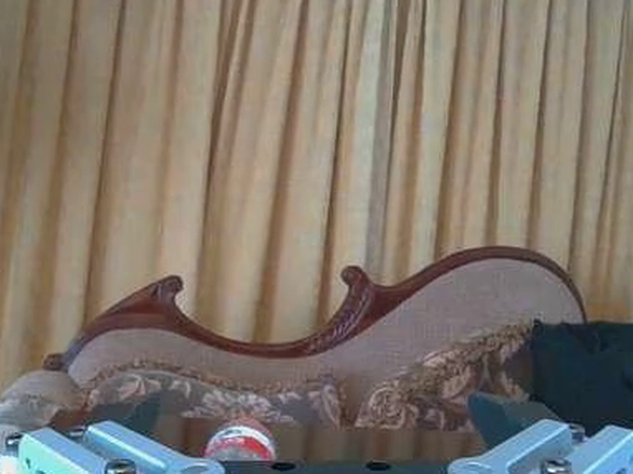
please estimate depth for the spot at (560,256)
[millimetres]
2736

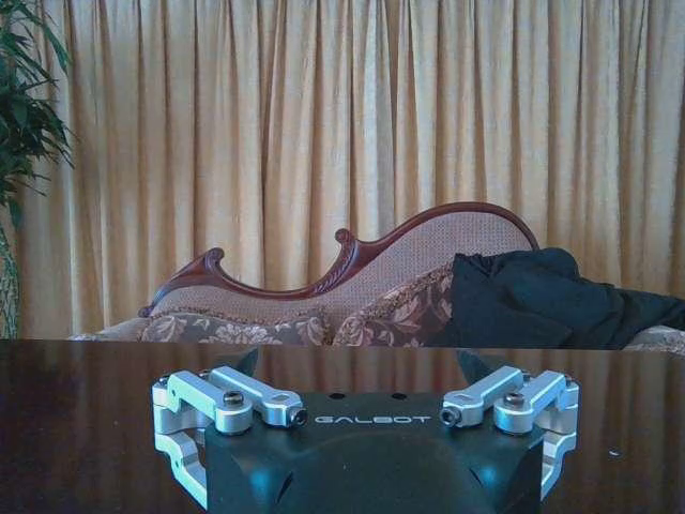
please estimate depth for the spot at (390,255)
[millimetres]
1727

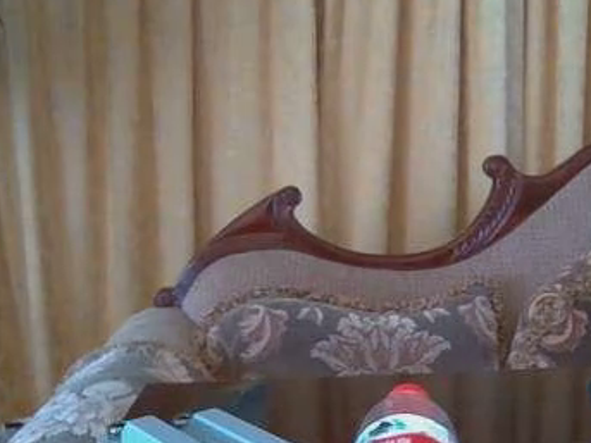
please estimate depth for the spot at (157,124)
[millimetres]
2286

